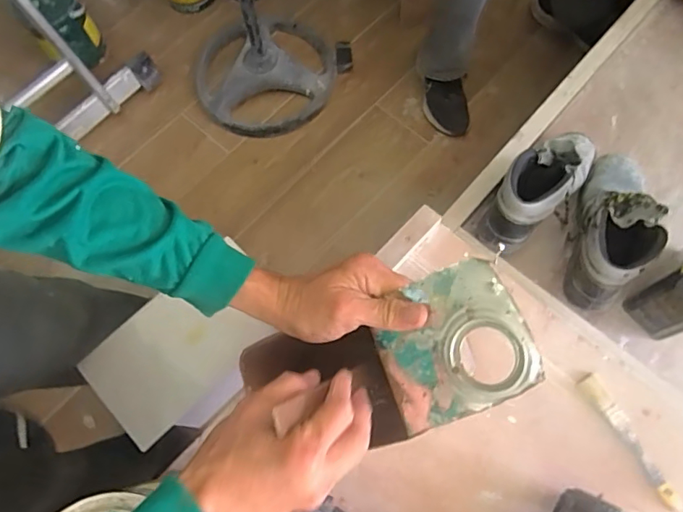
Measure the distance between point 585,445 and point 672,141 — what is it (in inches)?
27.09

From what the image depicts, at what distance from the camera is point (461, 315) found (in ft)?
1.170

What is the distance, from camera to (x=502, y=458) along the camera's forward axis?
2.085 ft

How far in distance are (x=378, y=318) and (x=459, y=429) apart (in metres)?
0.355

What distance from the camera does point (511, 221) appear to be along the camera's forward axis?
2.683ft

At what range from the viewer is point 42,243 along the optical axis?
36.7 cm

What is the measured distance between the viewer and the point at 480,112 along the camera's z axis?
1.454m

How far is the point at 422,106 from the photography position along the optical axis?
56.76 inches

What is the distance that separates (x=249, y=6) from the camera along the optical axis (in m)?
1.282

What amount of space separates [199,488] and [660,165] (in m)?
1.013

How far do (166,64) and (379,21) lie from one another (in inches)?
26.92

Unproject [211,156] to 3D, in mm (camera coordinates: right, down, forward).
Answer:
(-363, -278, 1451)

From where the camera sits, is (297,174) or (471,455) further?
(297,174)

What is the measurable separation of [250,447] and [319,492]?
52mm

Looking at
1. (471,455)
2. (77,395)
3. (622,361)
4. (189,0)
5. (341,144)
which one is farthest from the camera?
(189,0)

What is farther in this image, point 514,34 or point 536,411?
point 514,34

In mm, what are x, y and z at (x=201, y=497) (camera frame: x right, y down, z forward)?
(-85, 146, 314)

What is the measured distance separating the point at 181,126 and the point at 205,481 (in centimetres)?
134.5

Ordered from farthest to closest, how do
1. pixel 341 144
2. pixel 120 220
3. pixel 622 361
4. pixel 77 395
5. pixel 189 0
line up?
pixel 189 0 → pixel 341 144 → pixel 77 395 → pixel 622 361 → pixel 120 220

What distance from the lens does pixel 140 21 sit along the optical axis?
5.420ft

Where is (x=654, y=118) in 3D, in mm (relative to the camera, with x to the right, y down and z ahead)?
(629, -276, 1018)

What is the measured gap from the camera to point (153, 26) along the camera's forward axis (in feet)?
5.402

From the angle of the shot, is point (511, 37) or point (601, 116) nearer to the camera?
point (601, 116)
